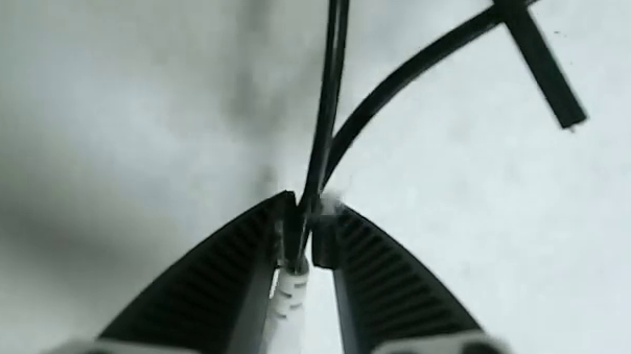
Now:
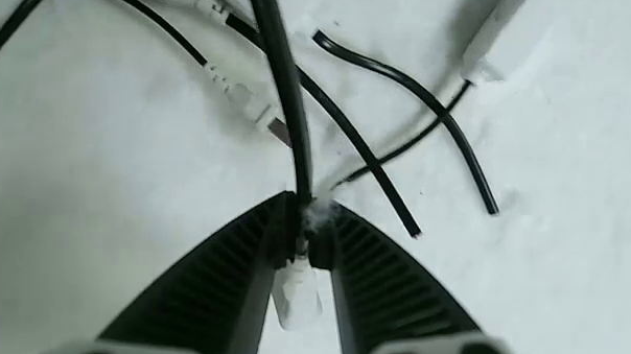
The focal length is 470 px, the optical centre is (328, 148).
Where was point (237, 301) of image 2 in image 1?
on the gripper
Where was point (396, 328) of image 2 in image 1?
on the gripper
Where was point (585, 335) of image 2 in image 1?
out of view
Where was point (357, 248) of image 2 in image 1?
on the gripper
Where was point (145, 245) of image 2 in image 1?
[69, 131]
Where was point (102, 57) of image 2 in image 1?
out of view
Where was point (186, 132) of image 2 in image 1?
out of view
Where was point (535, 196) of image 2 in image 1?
out of view
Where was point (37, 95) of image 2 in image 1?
out of view
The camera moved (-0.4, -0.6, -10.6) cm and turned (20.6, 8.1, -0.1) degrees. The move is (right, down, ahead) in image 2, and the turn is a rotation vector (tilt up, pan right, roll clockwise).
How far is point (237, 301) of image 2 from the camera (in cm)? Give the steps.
Match in image 1: it moves with the camera, so can't triangulate
Estimated depth ≈ 9.2 cm
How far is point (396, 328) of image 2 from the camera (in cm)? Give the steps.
Match in image 1: it moves with the camera, so can't triangulate
Estimated depth ≈ 8.7 cm
